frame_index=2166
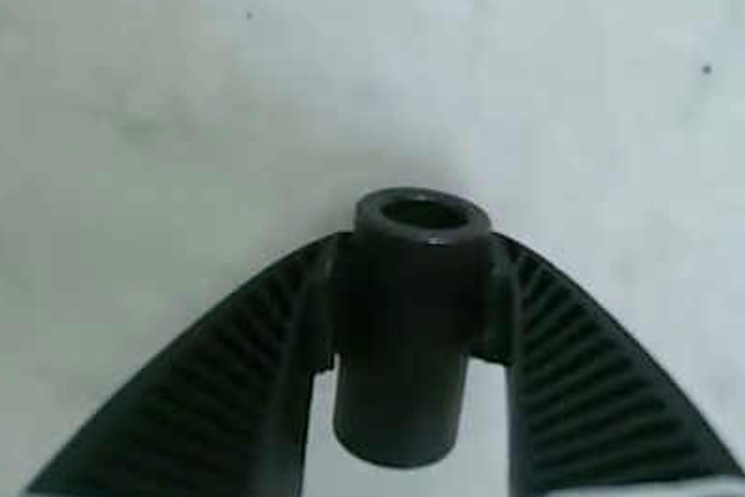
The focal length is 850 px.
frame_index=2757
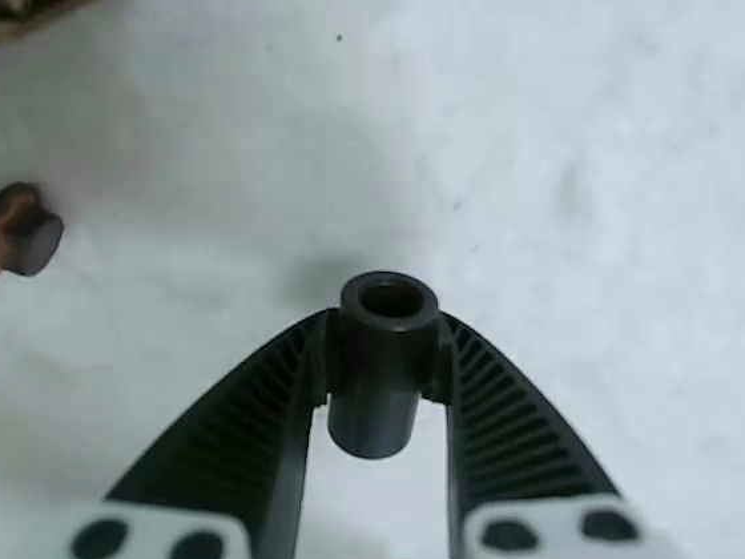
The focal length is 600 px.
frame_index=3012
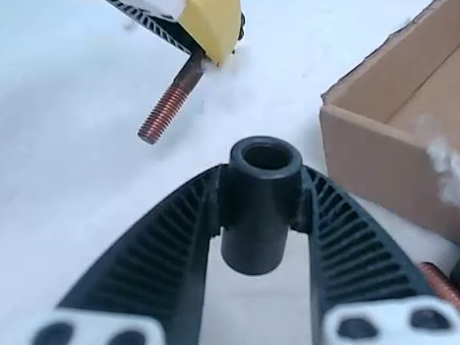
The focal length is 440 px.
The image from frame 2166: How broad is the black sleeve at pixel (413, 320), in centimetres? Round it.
2 centimeters
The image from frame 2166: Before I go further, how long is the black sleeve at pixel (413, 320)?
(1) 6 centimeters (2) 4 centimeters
2
